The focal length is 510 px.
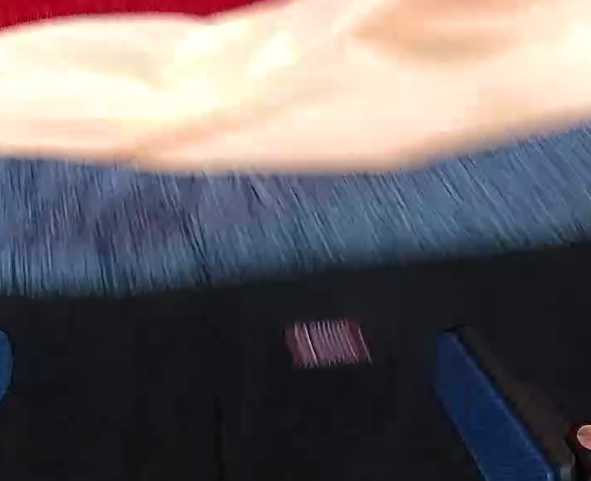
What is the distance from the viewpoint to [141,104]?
0.18m

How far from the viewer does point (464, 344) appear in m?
0.11

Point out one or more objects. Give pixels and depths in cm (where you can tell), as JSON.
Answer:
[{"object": "blue-grey waistband", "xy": [297, 219]}, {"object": "small label", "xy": [327, 343]}, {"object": "cream cloth", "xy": [297, 63], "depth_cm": 19.1}]

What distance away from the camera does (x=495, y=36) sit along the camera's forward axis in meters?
0.19

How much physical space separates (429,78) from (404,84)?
0.038 feet

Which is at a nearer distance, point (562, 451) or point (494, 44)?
point (562, 451)

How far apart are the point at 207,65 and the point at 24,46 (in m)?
0.08

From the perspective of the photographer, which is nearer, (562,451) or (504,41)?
(562,451)

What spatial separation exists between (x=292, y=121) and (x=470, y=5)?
0.09 meters

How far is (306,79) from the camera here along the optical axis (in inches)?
7.49

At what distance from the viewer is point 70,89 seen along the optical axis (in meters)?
0.18

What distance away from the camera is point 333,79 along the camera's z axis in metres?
0.19

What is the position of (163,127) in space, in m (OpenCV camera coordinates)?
(-0.049, -0.042, 0.182)

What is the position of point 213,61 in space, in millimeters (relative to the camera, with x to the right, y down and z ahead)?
(-31, -69, 187)

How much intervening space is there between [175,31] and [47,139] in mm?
68

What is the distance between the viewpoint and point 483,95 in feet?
0.62

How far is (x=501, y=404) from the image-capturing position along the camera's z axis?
89mm
